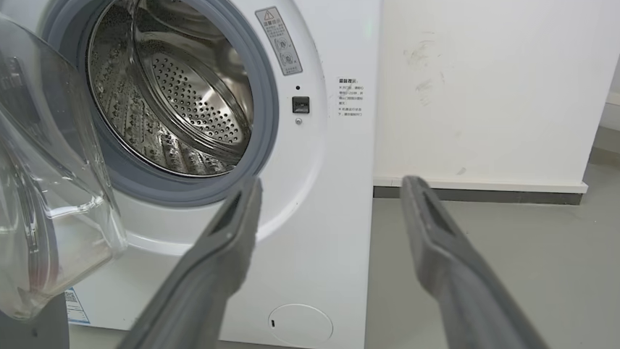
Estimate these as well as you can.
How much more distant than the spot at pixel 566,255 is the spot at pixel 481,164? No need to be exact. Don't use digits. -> seventeen centimetres
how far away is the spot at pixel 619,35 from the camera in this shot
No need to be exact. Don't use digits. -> eighty-five centimetres
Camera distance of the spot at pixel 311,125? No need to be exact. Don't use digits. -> forty-seven centimetres
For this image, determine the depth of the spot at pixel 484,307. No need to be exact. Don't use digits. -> seven centimetres
